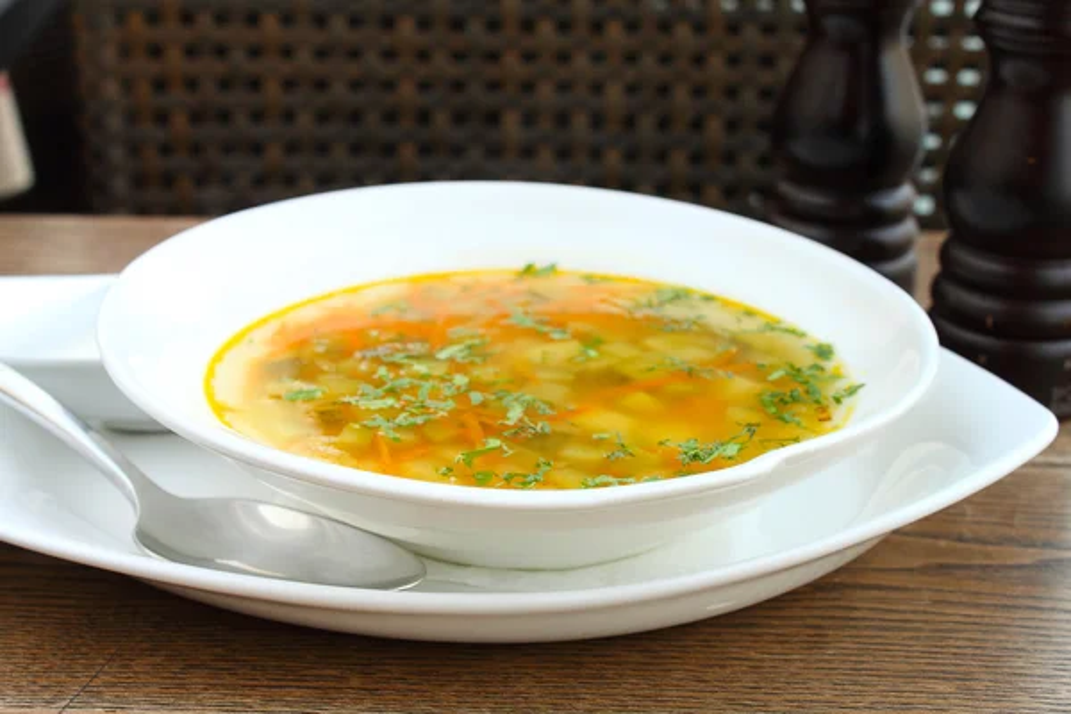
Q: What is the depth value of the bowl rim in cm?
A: 46.0
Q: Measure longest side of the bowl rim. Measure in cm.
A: 19.5
